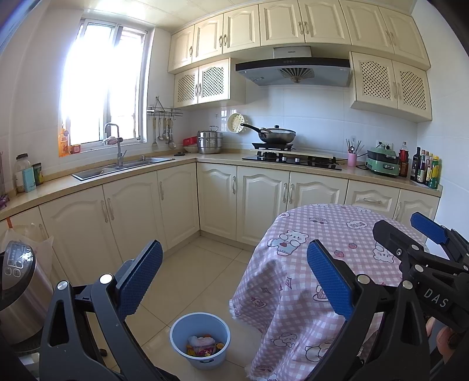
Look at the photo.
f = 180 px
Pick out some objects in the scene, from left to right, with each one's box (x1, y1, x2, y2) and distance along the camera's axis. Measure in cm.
- silver faucet: [104, 123, 127, 167]; 114.0 cm
- blue plastic bucket: [170, 312, 231, 370]; 65.1 cm
- stainless steel pot: [197, 130, 222, 154]; 177.3 cm
- pink checkered tablecloth: [230, 204, 421, 381]; 40.1 cm
- black range hood: [235, 57, 351, 87]; 101.6 cm
- stainless steel pot: [240, 123, 296, 144]; 136.1 cm
- black gas stove: [242, 143, 341, 170]; 134.4 cm
- green electric cooker: [366, 145, 400, 176]; 93.0 cm

